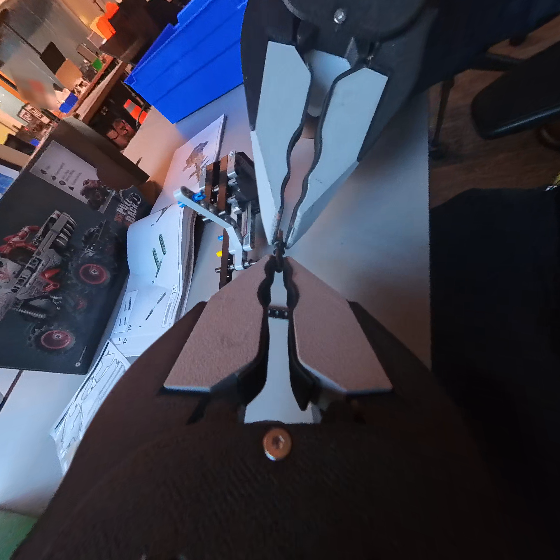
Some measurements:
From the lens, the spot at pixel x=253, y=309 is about 9.1 cm away.
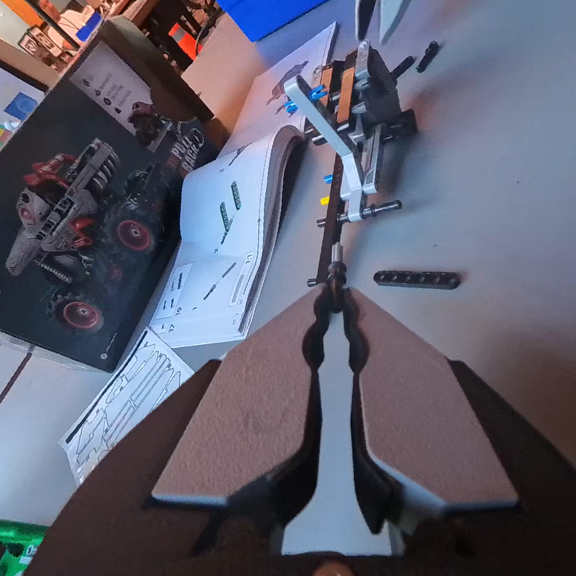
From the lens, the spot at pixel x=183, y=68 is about 248.7 cm away.
